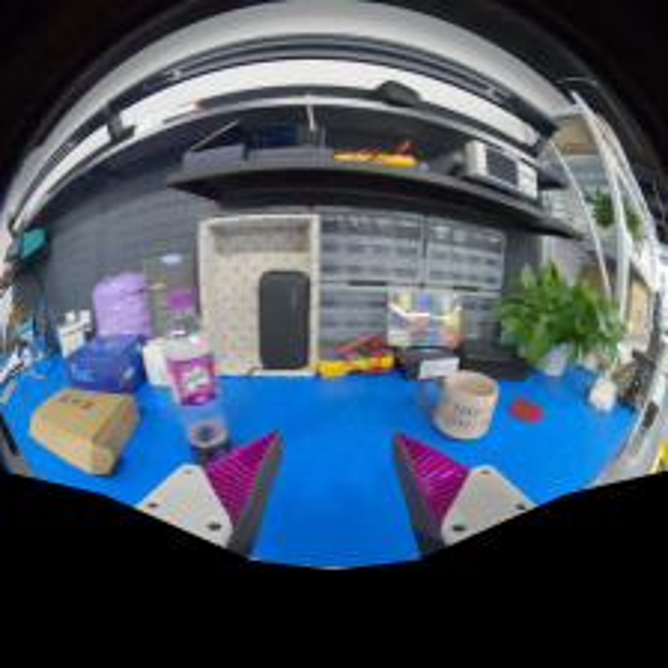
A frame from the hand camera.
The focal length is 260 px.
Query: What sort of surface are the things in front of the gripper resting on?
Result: A bright blue tabletop
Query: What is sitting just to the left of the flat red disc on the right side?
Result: A beige mug with dark markings
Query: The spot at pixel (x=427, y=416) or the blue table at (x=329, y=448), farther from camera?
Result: the spot at pixel (x=427, y=416)
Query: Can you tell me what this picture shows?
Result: A wide-angle view of a cluttered workbench, with a gripper's two jaws reaching toward a bottle, a mug, boxes, storage drawers and a leafy plant below a dark shelf.
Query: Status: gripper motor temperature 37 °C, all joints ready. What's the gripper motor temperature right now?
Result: The gripper motor temperature is 37 °C.
